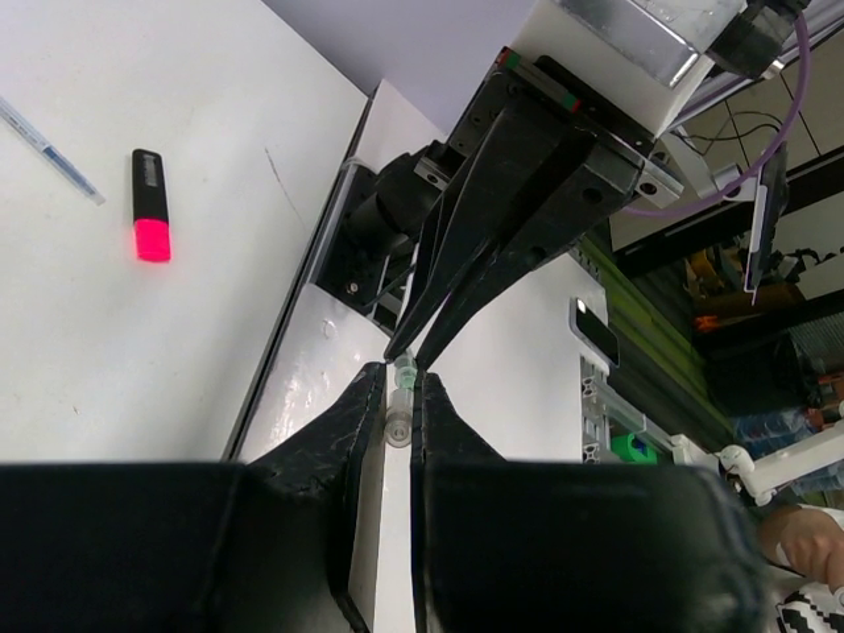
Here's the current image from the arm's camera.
**Before I pick it up, is the pink-and-black highlighter near (152, 203) wider than 0.5 in?**
yes

